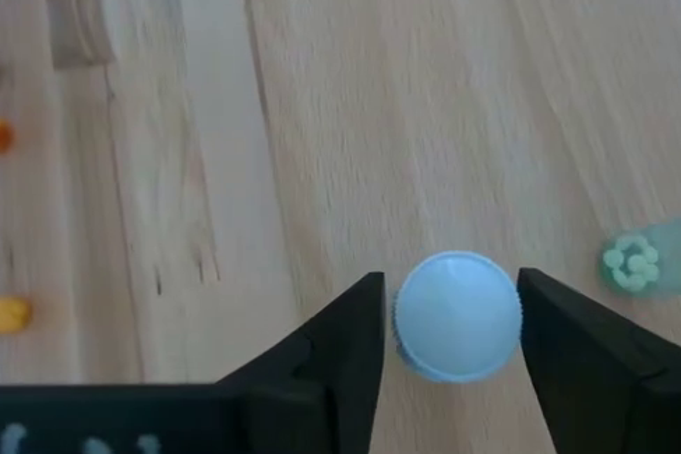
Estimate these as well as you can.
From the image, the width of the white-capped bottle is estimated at 2.6 centimetres.
